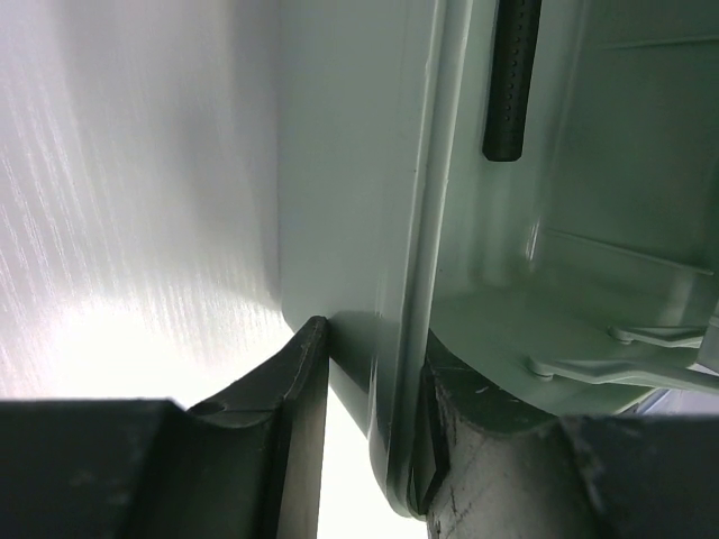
range to the spot at pixel x=348, y=361	0.131m
nearest pick (the spot at pixel x=38, y=194, the spot at pixel x=504, y=143)	the spot at pixel x=38, y=194
closest to lens, the spot at pixel x=617, y=238 or the spot at pixel x=81, y=291	the spot at pixel x=81, y=291
